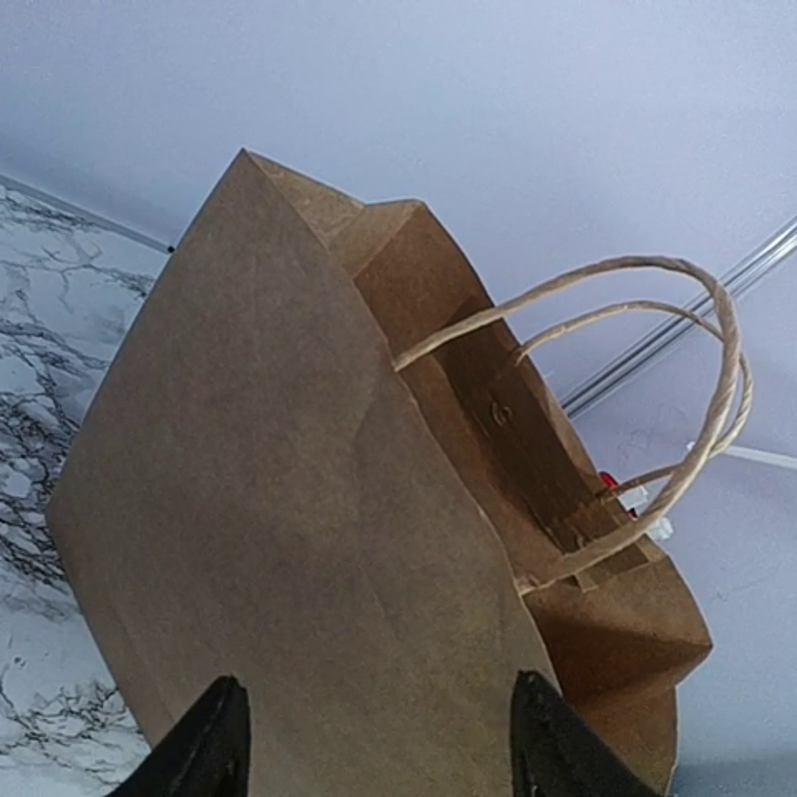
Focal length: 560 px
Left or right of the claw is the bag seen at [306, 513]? left
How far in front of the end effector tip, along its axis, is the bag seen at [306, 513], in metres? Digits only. 0.087
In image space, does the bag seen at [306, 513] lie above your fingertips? yes
